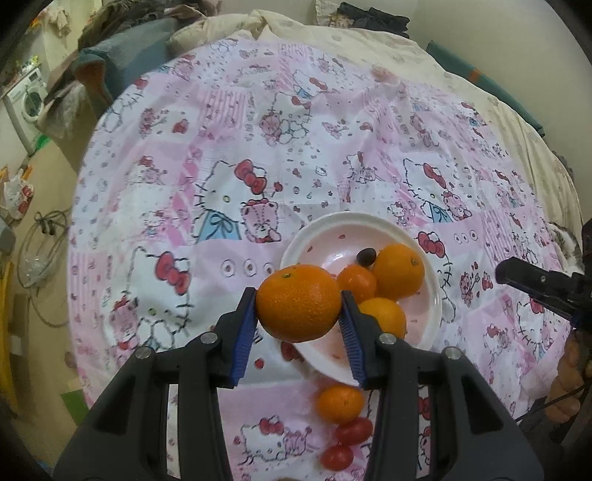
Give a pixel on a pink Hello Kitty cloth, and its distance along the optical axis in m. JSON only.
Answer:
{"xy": [229, 155], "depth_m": 0.307}

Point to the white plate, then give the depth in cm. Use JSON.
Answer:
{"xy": [313, 242], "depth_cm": 25.5}

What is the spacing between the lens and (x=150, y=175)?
0.250 m

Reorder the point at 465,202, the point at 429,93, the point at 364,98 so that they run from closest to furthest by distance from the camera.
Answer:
1. the point at 465,202
2. the point at 364,98
3. the point at 429,93

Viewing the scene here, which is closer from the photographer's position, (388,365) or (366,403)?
(388,365)

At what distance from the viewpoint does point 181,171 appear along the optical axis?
0.895 feet

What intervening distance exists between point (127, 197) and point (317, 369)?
0.969ft

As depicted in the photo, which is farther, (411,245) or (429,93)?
(429,93)

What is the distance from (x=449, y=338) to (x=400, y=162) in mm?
300

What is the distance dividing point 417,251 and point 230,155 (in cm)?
29.0

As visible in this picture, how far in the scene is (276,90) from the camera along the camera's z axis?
1.235ft

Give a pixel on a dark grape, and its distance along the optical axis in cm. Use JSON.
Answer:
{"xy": [366, 256], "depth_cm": 25.6}

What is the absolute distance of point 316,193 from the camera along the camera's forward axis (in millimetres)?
286

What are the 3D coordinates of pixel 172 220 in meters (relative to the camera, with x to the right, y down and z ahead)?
(-0.142, -0.019, 0.232)

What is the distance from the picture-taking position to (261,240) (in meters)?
0.250

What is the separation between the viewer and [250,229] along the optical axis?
25.2 centimetres

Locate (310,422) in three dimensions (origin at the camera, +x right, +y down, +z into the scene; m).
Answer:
(0.013, 0.180, 0.168)

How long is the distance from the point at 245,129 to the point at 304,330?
35.0 centimetres

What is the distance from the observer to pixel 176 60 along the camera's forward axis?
0.305 m

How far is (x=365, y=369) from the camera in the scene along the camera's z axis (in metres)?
0.065
